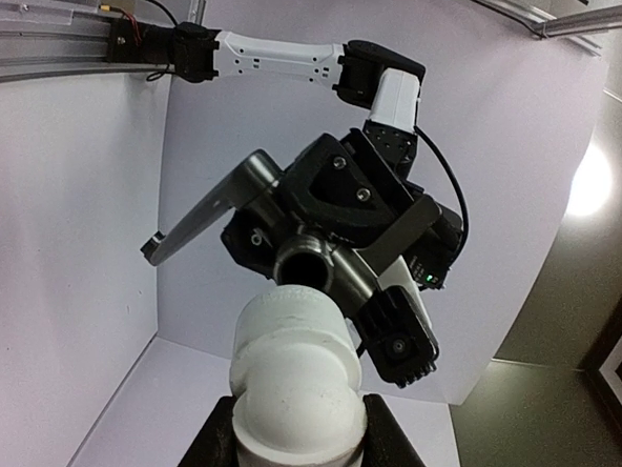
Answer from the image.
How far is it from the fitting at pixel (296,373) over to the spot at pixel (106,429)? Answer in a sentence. The Euclidean distance from the fitting at pixel (296,373) to the spot at pixel (106,429) measures 87.7 centimetres.
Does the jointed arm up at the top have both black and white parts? Yes, it has both.
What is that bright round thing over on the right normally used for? Lighting up the room
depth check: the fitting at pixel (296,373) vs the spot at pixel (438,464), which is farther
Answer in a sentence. Depth comparison of the fitting at pixel (296,373) and the spot at pixel (438,464): the farther is the spot at pixel (438,464).
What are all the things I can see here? I can see a black and white robot arm, a metal piece with a lever and pipe openings, a white pipe-like fitting held by dark gripper fingers, pale wall panels, metal rails and a bright ceiling light.
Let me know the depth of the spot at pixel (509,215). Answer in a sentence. Measured from the camera, the spot at pixel (509,215) is 75.7 centimetres away.
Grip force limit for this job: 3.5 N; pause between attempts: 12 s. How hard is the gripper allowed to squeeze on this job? Up to 3.5 N
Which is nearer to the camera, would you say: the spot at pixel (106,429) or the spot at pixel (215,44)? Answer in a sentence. From the camera's viewpoint, the closer of the spot at pixel (106,429) and the spot at pixel (215,44) is the spot at pixel (215,44).
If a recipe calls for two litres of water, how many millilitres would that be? Two litres is 2,000 millilitres.
